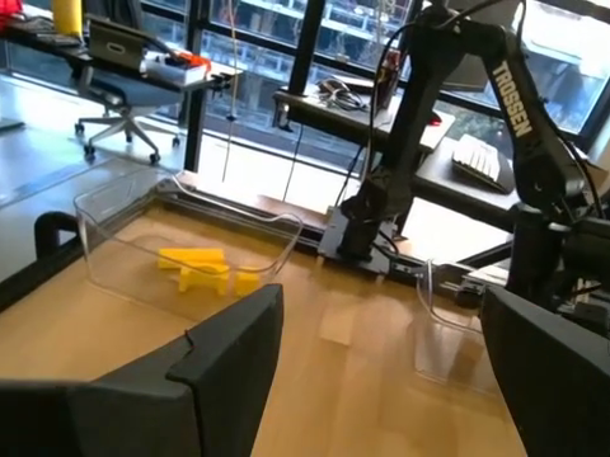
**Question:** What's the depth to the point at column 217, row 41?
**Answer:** 340.8 centimeters

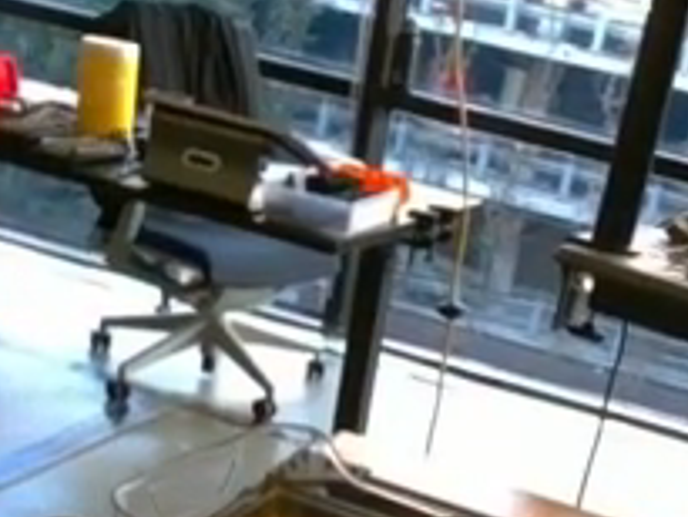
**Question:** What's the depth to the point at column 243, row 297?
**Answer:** 361.0 centimeters

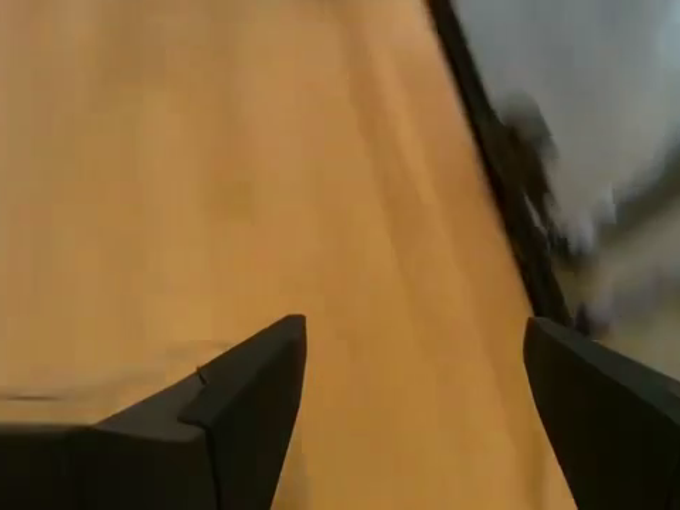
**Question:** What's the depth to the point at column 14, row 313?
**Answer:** 33.7 centimeters

